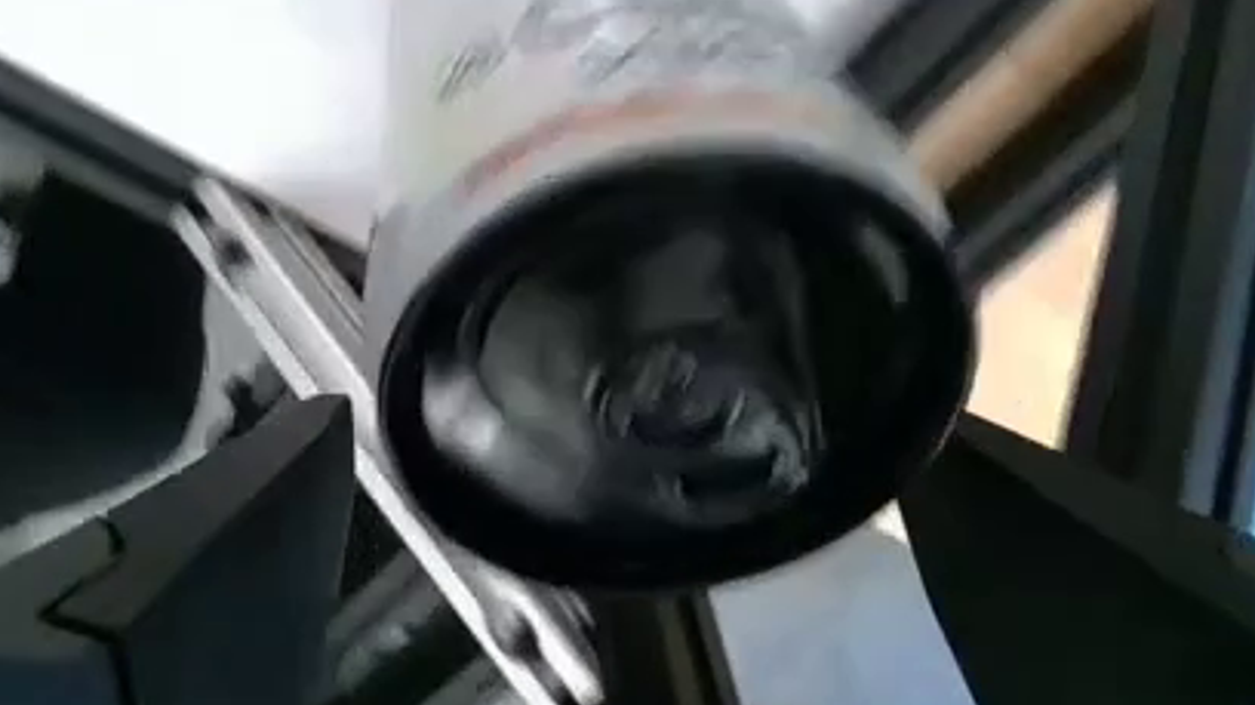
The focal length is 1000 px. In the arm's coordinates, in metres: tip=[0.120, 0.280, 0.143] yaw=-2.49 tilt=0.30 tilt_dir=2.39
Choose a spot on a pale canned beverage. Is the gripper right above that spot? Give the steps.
Pale canned beverage: at (665, 306)
Going straight down, the gripper lands at: (632, 441)
Error right in the picture: about 0.001 m
Error up in the picture: about 0.022 m
Picture right, in the arm's axes = (cos(yaw), sin(yaw)) = (cos(-2.49), sin(-2.49)) = (-0.795, -0.606)
Picture up, in the arm's axes = (-sin(yaw), cos(yaw)) = (0.606, -0.795)
Move = error right * picture right + error up * picture up = 0.001 * (-0.795, -0.606) + 0.022 * (0.606, -0.795) = (0.013, -0.018) m
New position = tip + move = (0.120, 0.280) + (0.013, -0.018) = (0.133, 0.262) m
Length of the move = sqrt(0.013^2 + (-0.018)^2) = 0.022 m
Lined up (within 0.02 m)? 0.022 >= 0.02, so no
